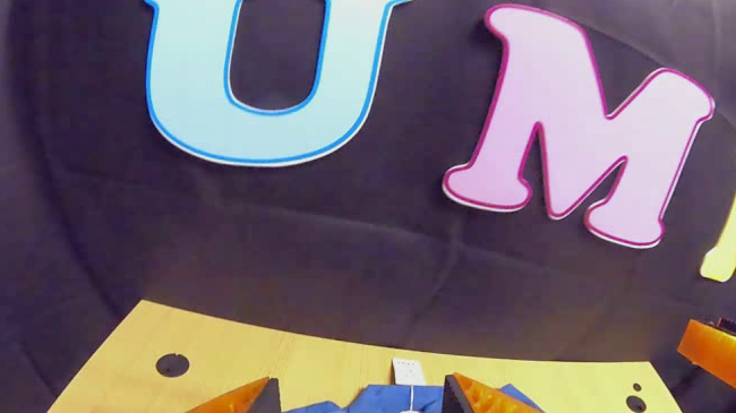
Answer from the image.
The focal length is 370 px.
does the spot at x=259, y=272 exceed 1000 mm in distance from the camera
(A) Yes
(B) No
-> (B) No
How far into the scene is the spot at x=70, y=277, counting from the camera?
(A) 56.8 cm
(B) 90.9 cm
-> (A) 56.8 cm
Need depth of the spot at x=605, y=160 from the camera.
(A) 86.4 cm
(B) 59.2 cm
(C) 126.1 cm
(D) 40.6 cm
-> (D) 40.6 cm
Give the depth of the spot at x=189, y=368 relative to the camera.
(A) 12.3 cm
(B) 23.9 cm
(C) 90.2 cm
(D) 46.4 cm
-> (D) 46.4 cm
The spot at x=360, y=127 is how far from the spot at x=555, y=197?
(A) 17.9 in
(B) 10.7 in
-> (B) 10.7 in
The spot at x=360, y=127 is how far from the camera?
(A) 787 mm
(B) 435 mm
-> (B) 435 mm
